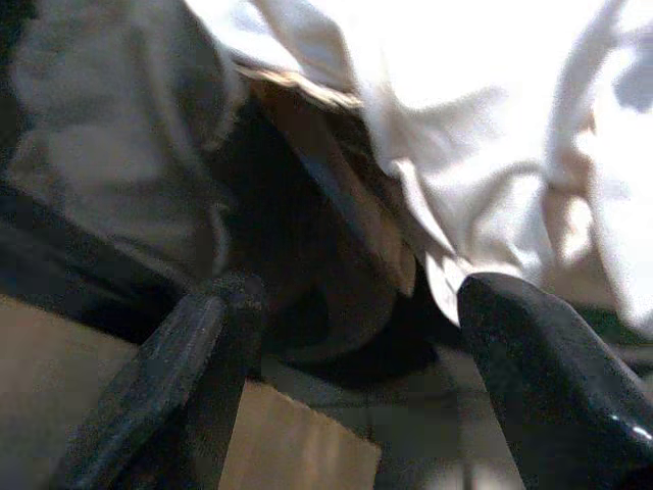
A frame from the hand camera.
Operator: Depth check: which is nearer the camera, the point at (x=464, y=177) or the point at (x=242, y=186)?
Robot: That would be the point at (x=464, y=177).
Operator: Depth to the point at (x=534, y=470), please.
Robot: Roughly 7.0 centimetres.
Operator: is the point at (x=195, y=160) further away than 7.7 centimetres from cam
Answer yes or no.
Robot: yes
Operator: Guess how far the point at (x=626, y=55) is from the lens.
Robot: The point at (x=626, y=55) sits about 12.5 centimetres away.
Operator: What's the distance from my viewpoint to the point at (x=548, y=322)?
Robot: I'd say 6.9 centimetres.
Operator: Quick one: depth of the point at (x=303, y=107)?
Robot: Its depth is about 18.8 centimetres.
